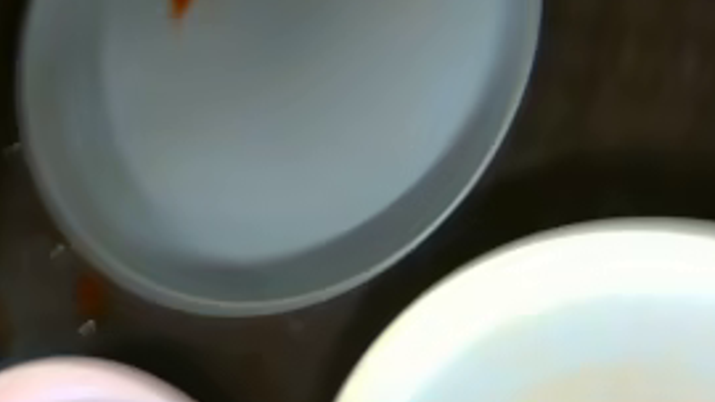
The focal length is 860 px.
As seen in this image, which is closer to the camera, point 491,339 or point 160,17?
point 491,339

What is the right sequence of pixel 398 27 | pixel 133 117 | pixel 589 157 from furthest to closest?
1. pixel 133 117
2. pixel 398 27
3. pixel 589 157

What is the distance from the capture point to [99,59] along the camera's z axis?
33.4 centimetres

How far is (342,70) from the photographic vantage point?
306 mm

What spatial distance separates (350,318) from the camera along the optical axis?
0.293 meters

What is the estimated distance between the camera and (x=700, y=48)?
10.84 inches

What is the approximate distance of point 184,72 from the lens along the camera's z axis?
1.063ft

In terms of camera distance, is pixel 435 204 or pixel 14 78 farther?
pixel 14 78

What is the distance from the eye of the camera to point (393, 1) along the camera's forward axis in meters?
0.304

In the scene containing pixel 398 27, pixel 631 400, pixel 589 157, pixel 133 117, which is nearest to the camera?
pixel 631 400

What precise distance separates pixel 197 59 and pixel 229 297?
0.093m

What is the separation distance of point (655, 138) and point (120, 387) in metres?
0.190

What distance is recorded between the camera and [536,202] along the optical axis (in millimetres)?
281

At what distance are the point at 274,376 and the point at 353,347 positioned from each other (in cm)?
3.1

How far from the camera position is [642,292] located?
0.250m

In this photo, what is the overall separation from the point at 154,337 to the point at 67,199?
0.201 feet

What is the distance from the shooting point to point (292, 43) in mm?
314

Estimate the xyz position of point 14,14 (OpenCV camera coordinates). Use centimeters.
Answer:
(-14.5, -7.9, 35.3)

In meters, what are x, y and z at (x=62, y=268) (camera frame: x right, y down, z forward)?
(-0.118, 0.027, 0.330)

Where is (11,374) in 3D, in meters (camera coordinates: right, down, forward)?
(-0.128, 0.064, 0.299)

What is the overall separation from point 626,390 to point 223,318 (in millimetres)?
136

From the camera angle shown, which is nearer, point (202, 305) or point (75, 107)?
point (202, 305)

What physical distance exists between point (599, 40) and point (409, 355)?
4.50 inches
